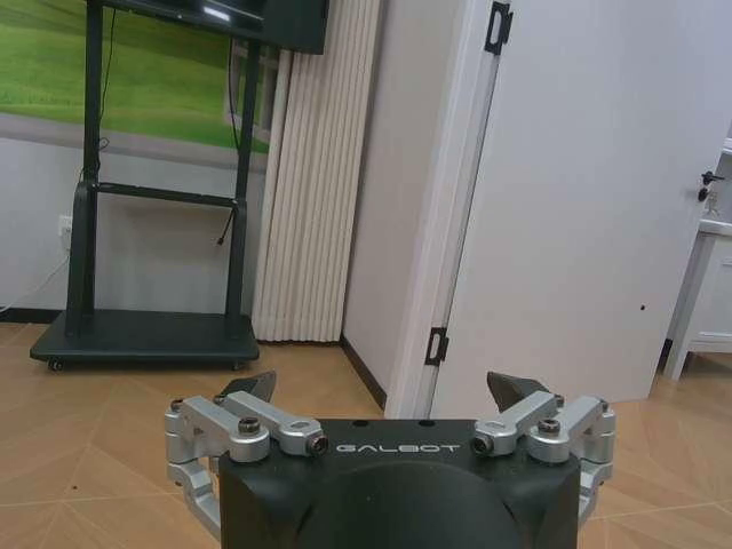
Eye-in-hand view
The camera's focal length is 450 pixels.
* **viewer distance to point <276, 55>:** 5.7 feet
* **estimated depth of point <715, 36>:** 5.0 feet
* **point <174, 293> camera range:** 6.1 feet
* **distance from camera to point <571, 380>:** 5.5 feet
